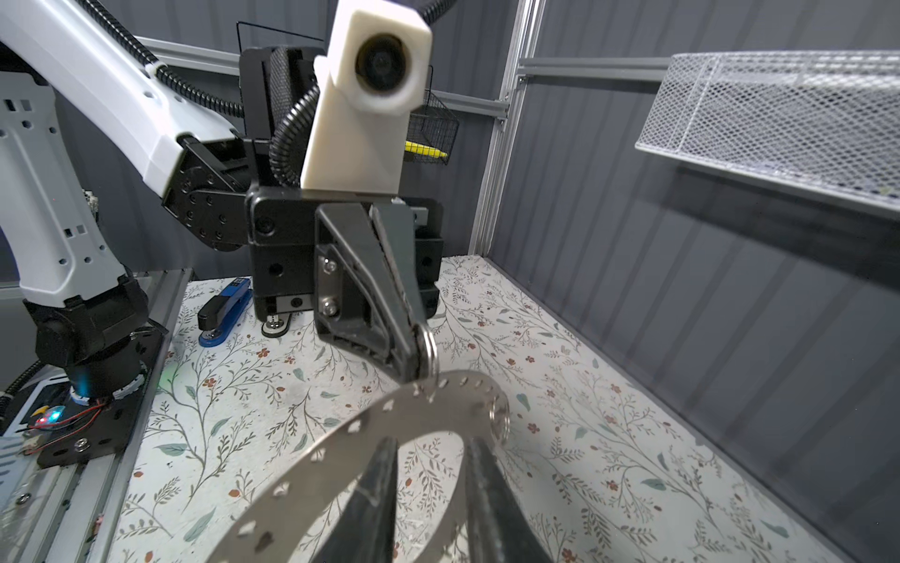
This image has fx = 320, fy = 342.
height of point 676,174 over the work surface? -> Its height is 321 mm.
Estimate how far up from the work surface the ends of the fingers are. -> The tips are 285 mm up.
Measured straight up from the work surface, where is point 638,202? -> It's 265 mm up.
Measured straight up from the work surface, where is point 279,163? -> It's 331 mm up.
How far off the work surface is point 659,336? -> It's 78 mm up.
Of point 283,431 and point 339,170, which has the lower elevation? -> It's point 283,431.
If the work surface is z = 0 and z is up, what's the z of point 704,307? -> It's 158 mm up.
